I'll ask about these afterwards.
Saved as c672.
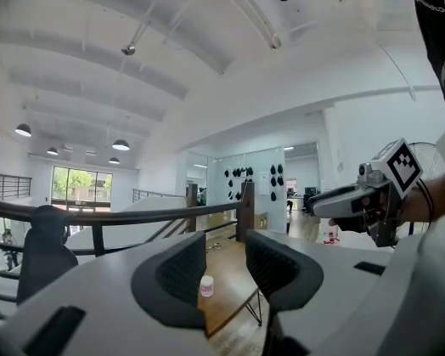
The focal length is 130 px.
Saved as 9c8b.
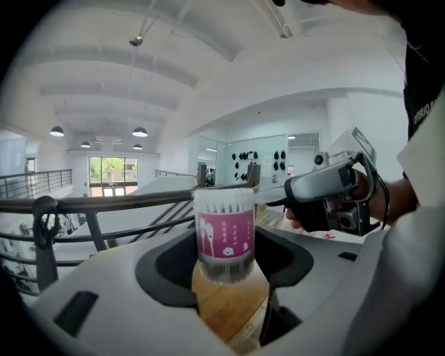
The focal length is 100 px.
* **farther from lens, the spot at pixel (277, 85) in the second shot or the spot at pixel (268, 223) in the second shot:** spot at pixel (268, 223) in the second shot
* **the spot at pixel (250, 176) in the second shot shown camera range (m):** 1.4
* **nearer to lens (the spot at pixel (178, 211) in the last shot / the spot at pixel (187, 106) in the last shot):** spot at pixel (178, 211) in the last shot
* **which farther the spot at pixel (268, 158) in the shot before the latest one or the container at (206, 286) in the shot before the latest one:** spot at pixel (268, 158) in the shot before the latest one
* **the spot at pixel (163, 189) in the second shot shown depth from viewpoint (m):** 1.9
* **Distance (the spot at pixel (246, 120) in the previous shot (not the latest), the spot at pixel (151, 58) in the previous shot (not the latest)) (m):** 2.4
